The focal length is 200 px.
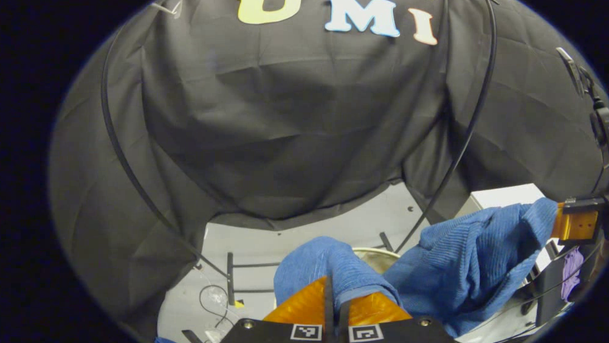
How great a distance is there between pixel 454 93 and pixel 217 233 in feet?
5.44

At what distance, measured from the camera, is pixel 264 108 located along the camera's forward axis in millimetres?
752

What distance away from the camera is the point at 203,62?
598 mm

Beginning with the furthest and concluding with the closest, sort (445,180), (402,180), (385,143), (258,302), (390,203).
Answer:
(402,180)
(390,203)
(385,143)
(258,302)
(445,180)

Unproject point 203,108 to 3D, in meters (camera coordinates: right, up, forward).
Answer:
(-0.438, 0.302, 0.706)

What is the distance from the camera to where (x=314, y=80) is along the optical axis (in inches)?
27.99

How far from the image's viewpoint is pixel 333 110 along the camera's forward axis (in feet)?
2.60

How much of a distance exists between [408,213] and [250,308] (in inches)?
42.46

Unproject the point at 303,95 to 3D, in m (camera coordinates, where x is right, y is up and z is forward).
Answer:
(-0.013, 0.354, 0.740)

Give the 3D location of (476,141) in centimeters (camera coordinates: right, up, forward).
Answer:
(95.0, 21.4, 76.1)

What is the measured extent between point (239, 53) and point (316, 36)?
31.8 centimetres

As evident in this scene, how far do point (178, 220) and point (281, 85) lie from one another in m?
0.87

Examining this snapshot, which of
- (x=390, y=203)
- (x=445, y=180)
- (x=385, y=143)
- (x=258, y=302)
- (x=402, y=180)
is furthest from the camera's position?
(x=402, y=180)

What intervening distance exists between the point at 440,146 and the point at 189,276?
1778 mm

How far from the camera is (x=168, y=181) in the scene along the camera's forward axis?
790mm

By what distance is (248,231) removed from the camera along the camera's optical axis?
3.251 feet

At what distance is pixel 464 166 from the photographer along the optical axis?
0.91m

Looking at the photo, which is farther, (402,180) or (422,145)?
(402,180)

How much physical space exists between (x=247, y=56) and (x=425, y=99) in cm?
93.9

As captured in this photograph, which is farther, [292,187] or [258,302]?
[292,187]

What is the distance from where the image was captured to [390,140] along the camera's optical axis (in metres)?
0.97

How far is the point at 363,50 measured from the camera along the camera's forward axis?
656 mm
